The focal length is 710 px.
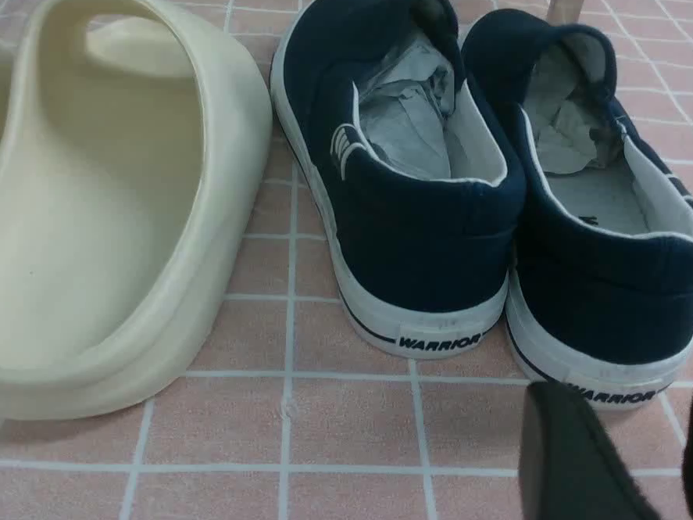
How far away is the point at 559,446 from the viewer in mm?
92

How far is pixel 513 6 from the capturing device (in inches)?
21.33

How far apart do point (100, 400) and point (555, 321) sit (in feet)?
0.527

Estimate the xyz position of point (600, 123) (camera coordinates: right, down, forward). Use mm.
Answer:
(110, -59, 311)

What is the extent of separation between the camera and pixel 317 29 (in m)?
0.358

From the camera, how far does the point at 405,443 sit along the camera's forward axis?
0.819 ft

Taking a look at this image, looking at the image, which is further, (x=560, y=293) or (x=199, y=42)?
(x=199, y=42)

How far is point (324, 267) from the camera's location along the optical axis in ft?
1.027

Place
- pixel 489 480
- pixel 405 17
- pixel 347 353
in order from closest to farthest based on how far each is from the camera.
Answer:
pixel 489 480
pixel 347 353
pixel 405 17

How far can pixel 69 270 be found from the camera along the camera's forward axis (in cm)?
27.3

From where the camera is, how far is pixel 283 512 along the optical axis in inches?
8.94

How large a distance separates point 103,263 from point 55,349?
0.147 feet

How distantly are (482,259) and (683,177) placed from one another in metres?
0.198

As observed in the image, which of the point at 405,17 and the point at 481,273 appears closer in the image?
the point at 481,273

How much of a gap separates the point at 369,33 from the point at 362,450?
190 millimetres

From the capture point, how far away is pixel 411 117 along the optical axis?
0.340m

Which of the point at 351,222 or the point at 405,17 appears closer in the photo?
the point at 351,222

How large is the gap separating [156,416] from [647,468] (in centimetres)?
17.5

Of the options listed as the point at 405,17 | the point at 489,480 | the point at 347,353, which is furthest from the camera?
the point at 405,17

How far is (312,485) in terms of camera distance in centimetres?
23.5

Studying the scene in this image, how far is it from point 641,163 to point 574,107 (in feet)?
0.189

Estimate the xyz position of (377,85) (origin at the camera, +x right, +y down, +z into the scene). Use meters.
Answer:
(0.015, -0.082, 0.334)

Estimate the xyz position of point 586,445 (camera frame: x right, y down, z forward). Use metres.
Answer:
(0.031, 0.024, 0.093)
